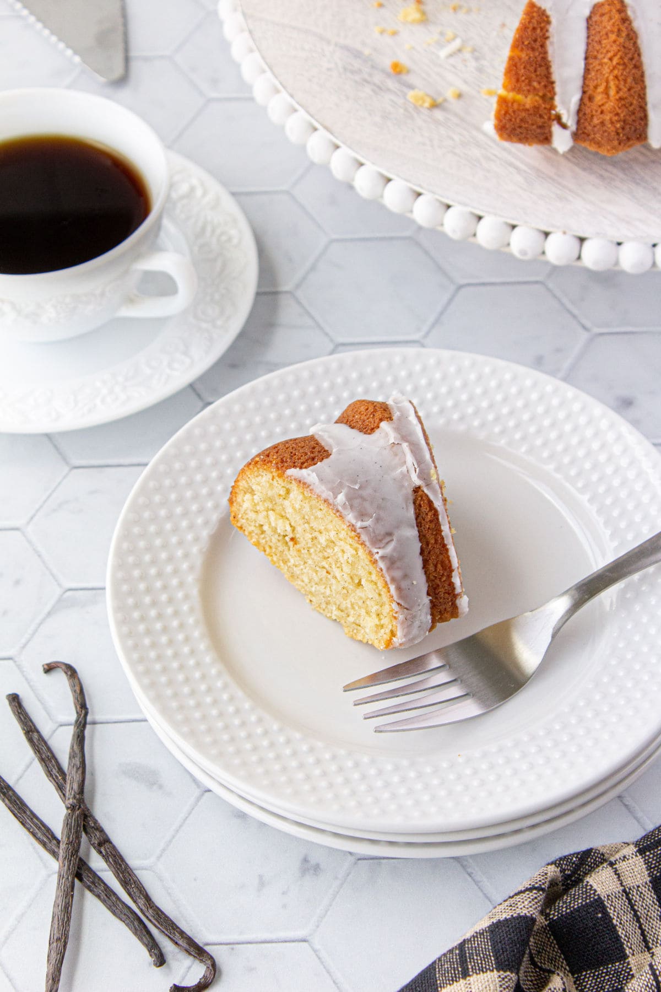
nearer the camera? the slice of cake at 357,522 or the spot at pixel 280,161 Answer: Closer: the slice of cake at 357,522
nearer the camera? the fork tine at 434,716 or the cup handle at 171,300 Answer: Closer: the fork tine
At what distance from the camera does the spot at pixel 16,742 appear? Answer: Depth: 51.6 cm.
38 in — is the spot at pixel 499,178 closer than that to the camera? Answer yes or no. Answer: yes
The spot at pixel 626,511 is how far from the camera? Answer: The camera is 53.5 cm from the spot at pixel 626,511.
